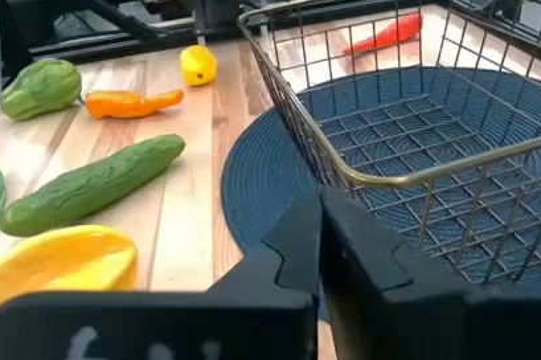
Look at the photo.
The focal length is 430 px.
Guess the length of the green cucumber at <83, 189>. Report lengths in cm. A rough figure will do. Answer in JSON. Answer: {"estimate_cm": 16}
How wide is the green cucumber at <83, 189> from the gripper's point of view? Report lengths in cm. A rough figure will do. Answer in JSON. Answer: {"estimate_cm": 4}
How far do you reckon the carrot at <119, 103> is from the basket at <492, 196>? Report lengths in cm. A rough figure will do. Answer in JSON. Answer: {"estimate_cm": 41}
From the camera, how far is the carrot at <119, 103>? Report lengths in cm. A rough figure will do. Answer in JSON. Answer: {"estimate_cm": 51}
